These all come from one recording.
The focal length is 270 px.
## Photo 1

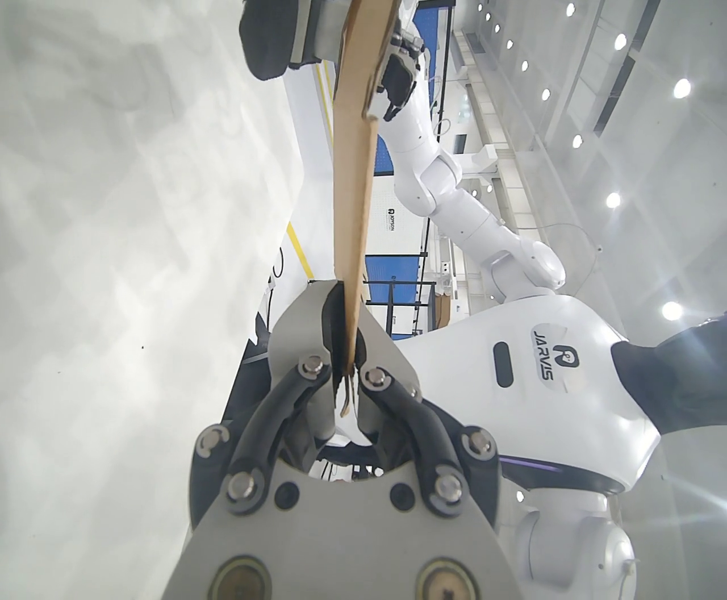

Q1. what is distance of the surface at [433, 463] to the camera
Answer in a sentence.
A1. From where the picture was taken, the surface at [433, 463] is about 6.2 cm away.

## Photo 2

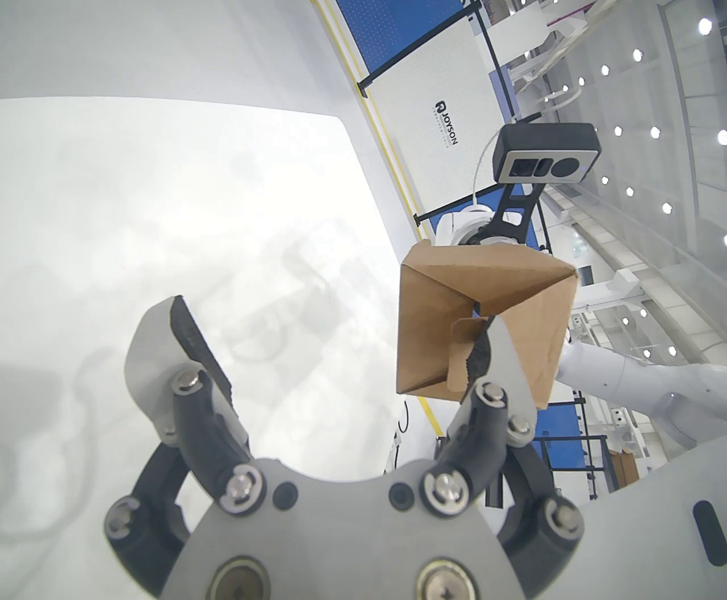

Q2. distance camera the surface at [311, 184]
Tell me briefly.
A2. The surface at [311, 184] is at a depth of 45.2 cm.

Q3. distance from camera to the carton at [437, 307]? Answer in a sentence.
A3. The distance between the lens and the carton at [437, 307] is 14.5 cm.

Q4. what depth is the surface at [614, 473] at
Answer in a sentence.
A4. In this image, the depth of the surface at [614, 473] is roughly 136.9 cm.

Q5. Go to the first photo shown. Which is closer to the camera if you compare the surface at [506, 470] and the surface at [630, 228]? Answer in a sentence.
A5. In the comparison between the surface at [506, 470] and the surface at [630, 228], the closer to the camera is the surface at [506, 470].

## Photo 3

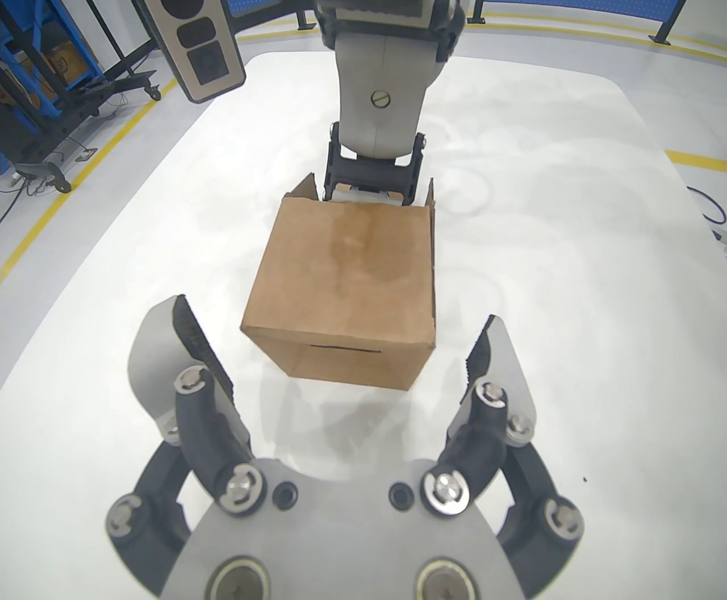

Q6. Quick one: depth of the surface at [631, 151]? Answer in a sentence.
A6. The z-distance from the camera to the surface at [631, 151] is 28.5 cm.

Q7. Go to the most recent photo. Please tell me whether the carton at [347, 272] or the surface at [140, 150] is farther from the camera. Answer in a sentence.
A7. Of the carton at [347, 272] and the surface at [140, 150], the one sitting further away is the surface at [140, 150].

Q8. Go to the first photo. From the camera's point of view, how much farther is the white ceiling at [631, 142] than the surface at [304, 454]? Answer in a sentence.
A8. Relative to the camera, the white ceiling at [631, 142] is deeper than the surface at [304, 454] by 288.8 cm.

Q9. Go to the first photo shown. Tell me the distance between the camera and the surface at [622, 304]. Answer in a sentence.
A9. From where the picture was taken, the surface at [622, 304] is about 328.5 cm away.

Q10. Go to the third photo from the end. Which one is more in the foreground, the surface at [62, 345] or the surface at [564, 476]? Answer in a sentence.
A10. From the camera's viewpoint, the closer of the surface at [62, 345] and the surface at [564, 476] is the surface at [62, 345].

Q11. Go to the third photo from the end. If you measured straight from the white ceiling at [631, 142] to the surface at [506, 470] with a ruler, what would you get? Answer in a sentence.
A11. The surface at [506, 470] lies at a distance from the white ceiling at [631, 142] of about 469.4 cm.

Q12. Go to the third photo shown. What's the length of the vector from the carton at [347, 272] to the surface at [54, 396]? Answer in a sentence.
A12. The surface at [54, 396] lies at a distance from the carton at [347, 272] of about 23.9 cm.

